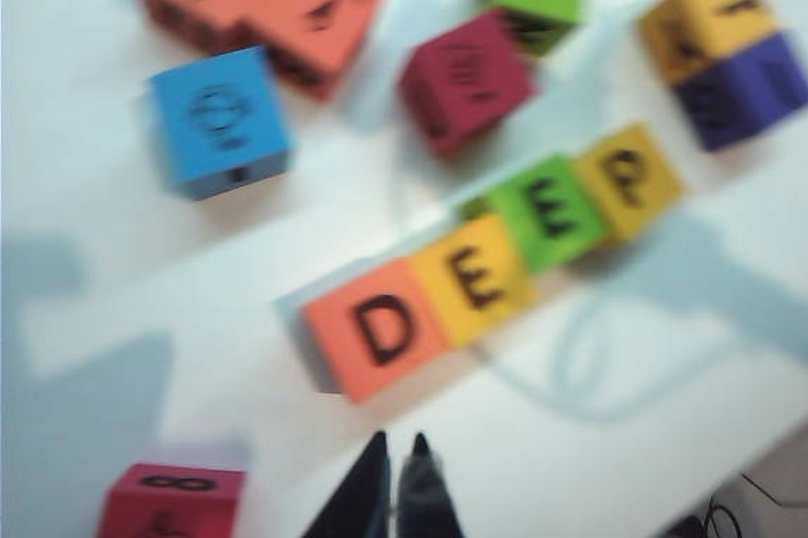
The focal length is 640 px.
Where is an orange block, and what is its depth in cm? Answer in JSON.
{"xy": [373, 326], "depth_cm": 28.8}
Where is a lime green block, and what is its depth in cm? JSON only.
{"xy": [554, 222], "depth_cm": 32.1}
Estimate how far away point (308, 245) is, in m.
0.33
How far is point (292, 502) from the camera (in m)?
0.32
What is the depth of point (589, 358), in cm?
37.0
